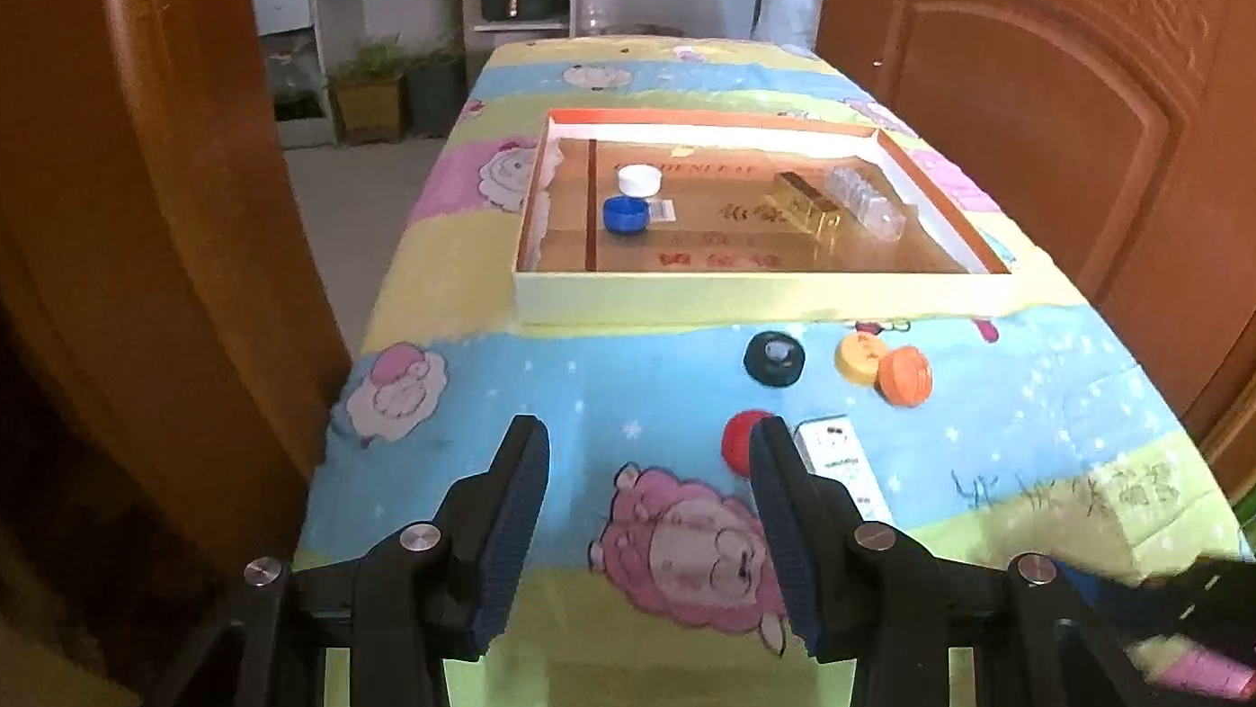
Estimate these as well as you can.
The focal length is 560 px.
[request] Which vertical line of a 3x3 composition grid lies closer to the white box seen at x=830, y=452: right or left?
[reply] right
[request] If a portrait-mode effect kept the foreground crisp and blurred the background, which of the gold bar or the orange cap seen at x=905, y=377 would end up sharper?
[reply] the orange cap
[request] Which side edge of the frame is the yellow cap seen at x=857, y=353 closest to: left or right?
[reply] right
